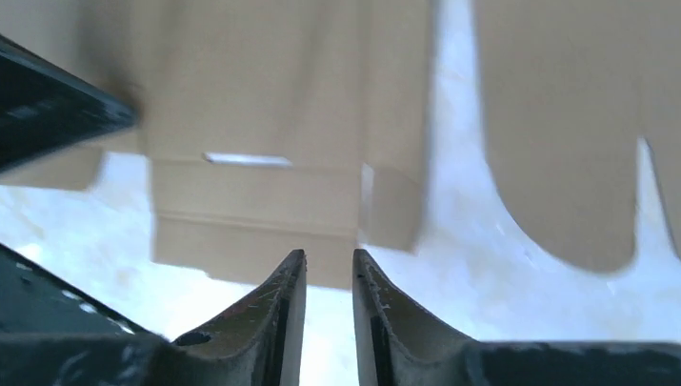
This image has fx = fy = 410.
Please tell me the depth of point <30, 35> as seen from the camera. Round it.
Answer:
Approx. 25 centimeters.
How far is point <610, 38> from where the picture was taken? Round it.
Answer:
Approx. 16 centimeters.
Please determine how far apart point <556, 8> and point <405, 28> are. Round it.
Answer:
Approx. 6 centimeters.
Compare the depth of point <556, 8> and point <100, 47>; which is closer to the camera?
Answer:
Point <556, 8>.
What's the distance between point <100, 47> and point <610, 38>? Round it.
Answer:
Approx. 25 centimeters.
